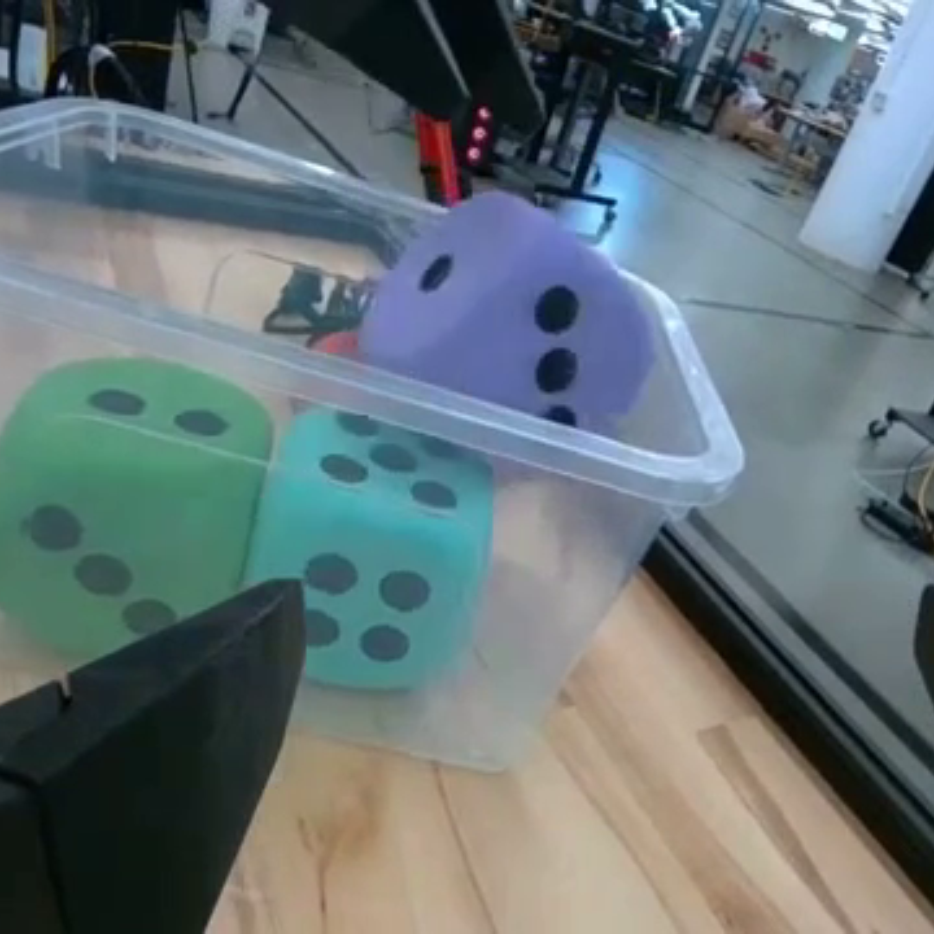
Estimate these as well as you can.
- Seen from the camera, does reaching the green die at (123, 491) from its right put the hand between the purple-blue die at (502, 320) and the green die at (123, 491)?
- Yes
- If the purple-blue die at (502, 320) started tipping sideways toward the green die at (123, 491), which side of the purple-blue die at (502, 320), left or right as the camera sees it, would need a brace?
- Left
